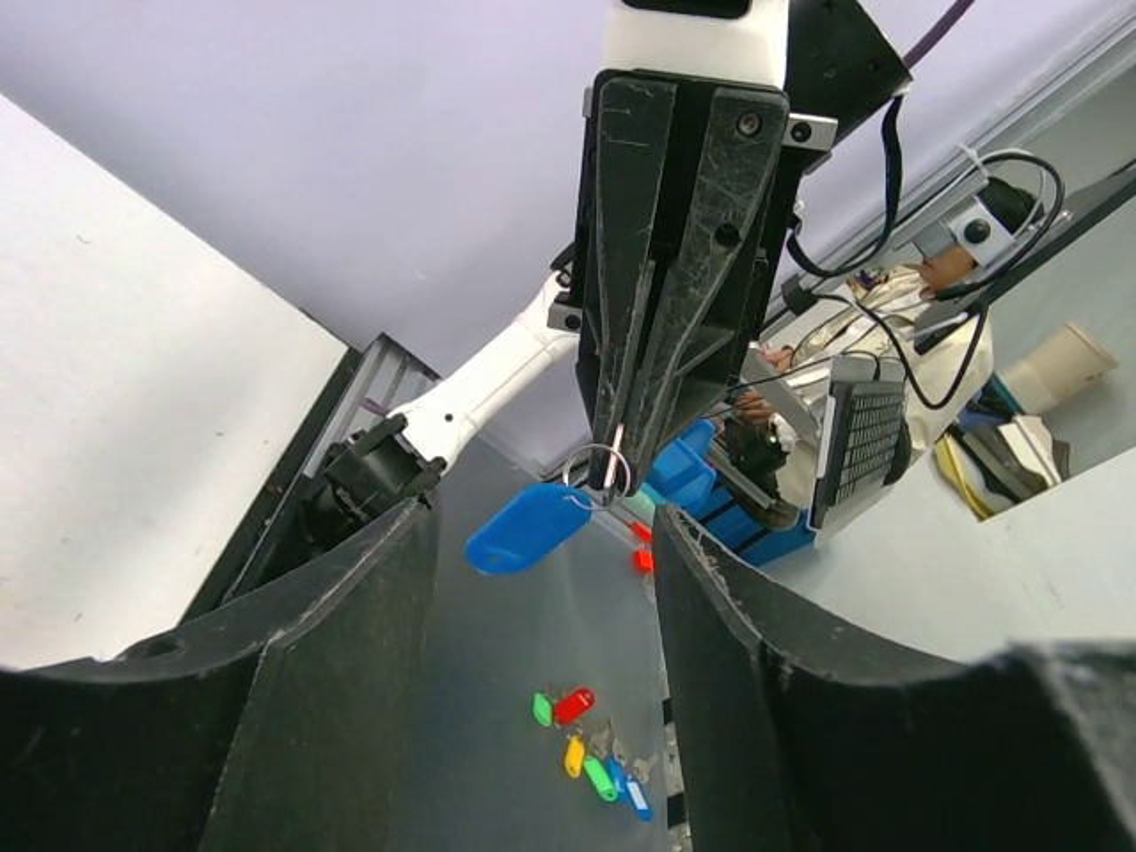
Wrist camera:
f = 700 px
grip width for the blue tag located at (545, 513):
17 millimeters.
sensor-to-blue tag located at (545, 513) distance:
192 millimeters.
